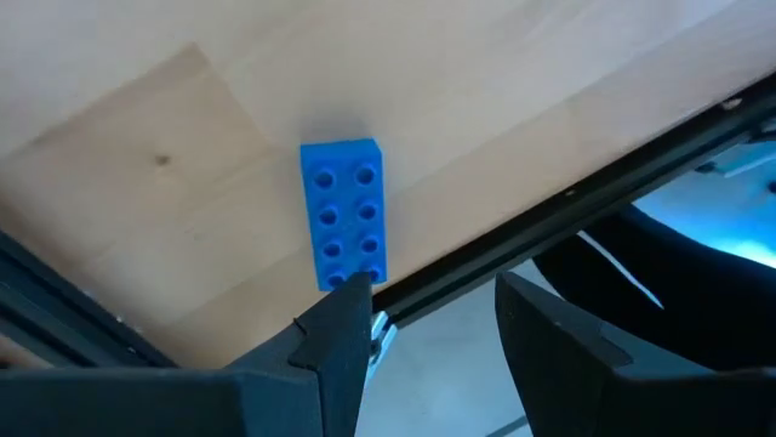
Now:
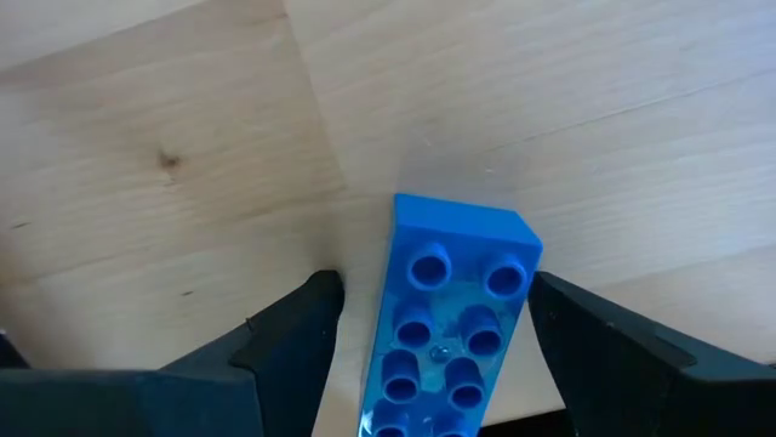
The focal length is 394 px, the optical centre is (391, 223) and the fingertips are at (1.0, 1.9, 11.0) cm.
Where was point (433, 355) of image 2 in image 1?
[342, 227]
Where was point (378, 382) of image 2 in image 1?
[319, 249]
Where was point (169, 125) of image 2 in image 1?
[155, 138]
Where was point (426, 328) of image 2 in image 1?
[333, 213]
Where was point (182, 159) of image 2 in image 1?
[170, 157]
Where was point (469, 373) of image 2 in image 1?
[366, 232]
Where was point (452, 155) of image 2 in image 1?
[326, 112]
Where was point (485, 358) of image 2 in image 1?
[371, 220]
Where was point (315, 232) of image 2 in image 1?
[262, 179]
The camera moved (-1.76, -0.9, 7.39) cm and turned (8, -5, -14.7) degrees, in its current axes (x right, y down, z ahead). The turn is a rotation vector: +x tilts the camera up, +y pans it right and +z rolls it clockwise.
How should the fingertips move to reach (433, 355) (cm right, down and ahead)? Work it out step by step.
In image 1: (342, 227)
Lens distortion: small
Without the rotation = (342, 227) rotated by (-8, 5, 14.7) degrees = (370, 273)
Parallax in y = 273 - 355 = -82 px
Pixels from centre = 273 - 223 = 50 px
Depth = (focal length * move down - pixels from centre * move ahead) / parallax = (394 * (-0.9) - 50 * 7.39) / (-82) = (-354.6 - 369.5) / (-82) = -724.1 / (-82) = 8.8 cm
Right of the camera = (x - centre x) * depth / focal length = (433 - 391) * 8.8 / 394 = 0.9 cm
Down from the camera = (y - centre y) * depth / focal length = (355 - 223) * 8.8 / 394 = 2.9 cm
From the fingertips = (right, down, depth) - fingertips = (0.9, 2.9, 8.8) - (1.0, 1.9, 11.0) = (-0.1, 1.0, -2.2) cm
Between the fingers? yes
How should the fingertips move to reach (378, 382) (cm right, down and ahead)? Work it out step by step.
In image 1: (319, 249)
Lens distortion: small
Without the rotation = (319, 249) rotated by (-8, 5, 14.7) degrees = (342, 289)
Parallax in y = 289 - 382 = -93 px
Pixels from centre = 289 - 223 = 66 px
Depth = (focal length * move down - pixels from centre * move ahead) / parallax = (394 * (-0.9) - 66 * 7.39) / (-93) = (-354.6 - 487.74) / (-93) = -842.34 / (-93) = 9.1 cm
Right of the camera = (x - centre x) * depth / focal length = (378 - 391) * 9.1 / 394 = -0.3 cm
Down from the camera = (y - centre y) * depth / focal length = (382 - 223) * 9.1 / 394 = 3.7 cm
From the fingertips = (right, down, depth) - fingertips = (-0.3, 3.7, 9.1) - (1.0, 1.9, 11.0) = (-1.3, 1.8, -1.9) cm
Between the fingers? maybe
